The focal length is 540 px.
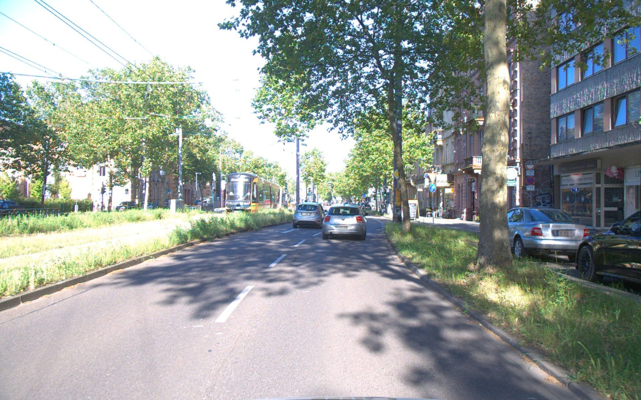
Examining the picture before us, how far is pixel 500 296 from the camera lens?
8.34 m

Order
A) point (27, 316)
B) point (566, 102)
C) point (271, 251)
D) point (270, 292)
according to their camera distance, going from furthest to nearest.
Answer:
point (566, 102) > point (271, 251) > point (270, 292) > point (27, 316)

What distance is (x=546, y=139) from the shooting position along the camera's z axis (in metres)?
36.2

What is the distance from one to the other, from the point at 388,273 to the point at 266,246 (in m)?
7.44

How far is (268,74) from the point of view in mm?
21192

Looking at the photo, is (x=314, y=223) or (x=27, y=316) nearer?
(x=27, y=316)

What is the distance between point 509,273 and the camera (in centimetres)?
951

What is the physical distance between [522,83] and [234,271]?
30.2 metres

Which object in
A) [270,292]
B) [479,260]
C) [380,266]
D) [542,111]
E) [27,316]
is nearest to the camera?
[27,316]

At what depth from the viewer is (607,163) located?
25.5m

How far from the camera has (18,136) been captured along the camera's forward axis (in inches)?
1655

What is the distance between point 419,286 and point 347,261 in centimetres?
431

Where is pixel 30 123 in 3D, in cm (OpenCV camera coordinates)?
(-2191, -523, 4004)

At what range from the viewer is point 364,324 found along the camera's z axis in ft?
22.4

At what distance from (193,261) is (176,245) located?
2.63 meters

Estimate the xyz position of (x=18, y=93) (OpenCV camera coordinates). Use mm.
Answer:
(-22240, -7132, 38981)

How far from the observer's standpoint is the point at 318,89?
22191 mm

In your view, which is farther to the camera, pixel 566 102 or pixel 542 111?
pixel 542 111

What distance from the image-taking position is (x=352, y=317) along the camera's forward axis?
7188mm

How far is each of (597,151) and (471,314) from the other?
62.2 ft

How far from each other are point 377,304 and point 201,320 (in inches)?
106

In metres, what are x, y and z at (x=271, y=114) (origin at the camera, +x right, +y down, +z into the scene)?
(-4.19, -6.00, 41.34)

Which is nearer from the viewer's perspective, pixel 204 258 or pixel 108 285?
pixel 108 285
